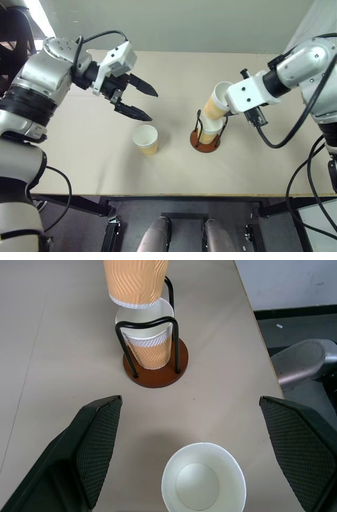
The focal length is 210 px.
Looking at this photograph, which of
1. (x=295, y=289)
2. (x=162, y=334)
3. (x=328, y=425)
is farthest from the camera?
(x=295, y=289)

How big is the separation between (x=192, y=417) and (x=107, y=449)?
231 mm

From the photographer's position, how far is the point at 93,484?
6.9 cm

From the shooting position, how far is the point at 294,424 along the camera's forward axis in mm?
75

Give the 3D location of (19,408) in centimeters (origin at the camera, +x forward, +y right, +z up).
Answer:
(32.6, -24.0, -3.4)

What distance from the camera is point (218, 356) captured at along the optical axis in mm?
343

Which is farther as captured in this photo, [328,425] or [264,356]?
[264,356]

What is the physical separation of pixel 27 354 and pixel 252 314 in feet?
1.358

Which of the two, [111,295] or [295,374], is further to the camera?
[295,374]

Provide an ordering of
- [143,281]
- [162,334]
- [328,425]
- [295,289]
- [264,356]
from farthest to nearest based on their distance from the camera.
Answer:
1. [295,289]
2. [264,356]
3. [162,334]
4. [143,281]
5. [328,425]

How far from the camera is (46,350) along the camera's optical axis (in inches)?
14.47

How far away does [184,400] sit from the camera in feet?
1.039

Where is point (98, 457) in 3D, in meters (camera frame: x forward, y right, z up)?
(0.074, -0.025, -0.026)

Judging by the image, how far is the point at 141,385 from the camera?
0.320m

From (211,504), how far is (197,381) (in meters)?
0.172

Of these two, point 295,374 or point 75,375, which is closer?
point 75,375

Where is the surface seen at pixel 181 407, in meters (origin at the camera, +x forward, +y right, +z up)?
(0.312, 0.020, -0.031)

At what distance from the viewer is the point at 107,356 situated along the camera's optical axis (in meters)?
0.352

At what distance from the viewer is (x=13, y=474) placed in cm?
28.8

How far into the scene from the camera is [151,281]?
0.630 ft

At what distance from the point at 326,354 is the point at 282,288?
0.670m

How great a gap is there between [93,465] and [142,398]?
0.829ft

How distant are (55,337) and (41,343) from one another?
0.026m
